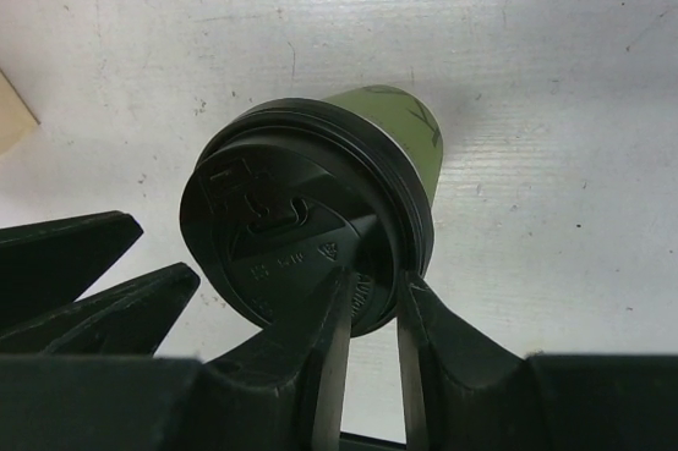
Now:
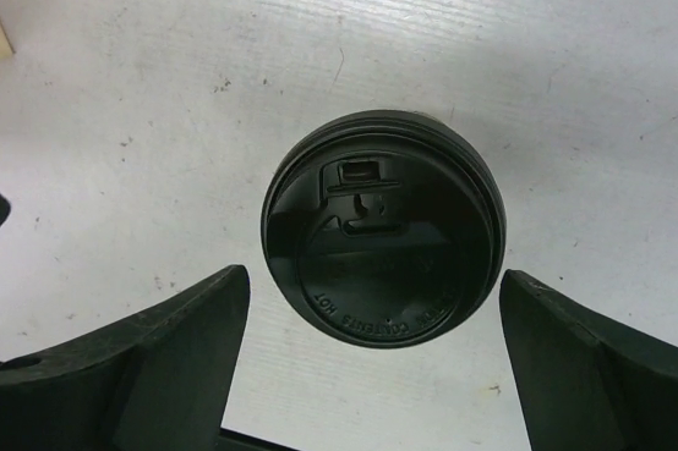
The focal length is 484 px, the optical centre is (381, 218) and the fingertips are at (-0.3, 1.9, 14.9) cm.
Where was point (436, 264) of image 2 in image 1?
[338, 247]
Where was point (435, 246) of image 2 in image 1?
[333, 230]
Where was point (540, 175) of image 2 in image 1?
[523, 119]
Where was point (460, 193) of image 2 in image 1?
[321, 172]
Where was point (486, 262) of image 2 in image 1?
[384, 236]
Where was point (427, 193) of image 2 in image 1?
[295, 179]
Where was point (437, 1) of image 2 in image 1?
out of view
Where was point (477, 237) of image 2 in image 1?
[363, 213]
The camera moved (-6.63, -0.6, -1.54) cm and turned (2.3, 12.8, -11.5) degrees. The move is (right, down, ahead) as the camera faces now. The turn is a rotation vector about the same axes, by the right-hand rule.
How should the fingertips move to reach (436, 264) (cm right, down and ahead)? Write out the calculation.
In image 1: (338, 247)
Lens distortion: small
Without the rotation = (338, 247) rotated by (-2.3, -12.8, 11.5) degrees = (218, 248)
Parallax in x = 218 - 436 = -218 px
Pixels from centre = 218 - 381 = -163 px
Depth = (focal length · move right - pixels from centre · move ahead) / parallax = (484 · (-6.63) - (-163) · (-1.54)) / (-218) = (-3208.92 - 251.02) / (-218) = -3459.94 / (-218) = 15.9 cm
Right of the camera = (x - centre x) · depth / focal length = (436 - 381) · 15.9 / 484 = 1.8 cm
Down from the camera = (y - centre y) · depth / focal length = (264 - 218) · 15.9 / 484 = 1.5 cm
From the fingertips = (right, down, depth) - fingertips = (1.8, 1.5, 15.9) - (-0.3, 1.9, 14.9) = (2.1, -0.4, 1.0) cm
Would the fingertips close on that exact spot? maybe
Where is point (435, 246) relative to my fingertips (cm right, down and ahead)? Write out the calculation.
In image 1: (333, 230)
Lens distortion: small
Without the rotation = (333, 230) rotated by (-2.3, -12.8, 11.5) degrees = (216, 229)
Parallax in x = 216 - 435 = -219 px
Pixels from centre = 216 - 381 = -165 px
Depth = (focal length · move right - pixels from centre · move ahead) / parallax = (484 · (-6.63) - (-165) · (-1.54)) / (-219) = (-3208.92 - 254.1) / (-219) = -3463.02 / (-219) = 15.8 cm
Right of the camera = (x - centre x) · depth / focal length = (435 - 381) · 15.8 / 484 = 1.8 cm
Down from the camera = (y - centre y) · depth / focal length = (246 - 218) · 15.8 / 484 = 0.9 cm
From the fingertips = (right, down, depth) - fingertips = (1.8, 0.9, 15.8) - (-0.3, 1.9, 14.9) = (2.1, -1.0, 0.9) cm
Would the fingertips close on that exact spot? maybe
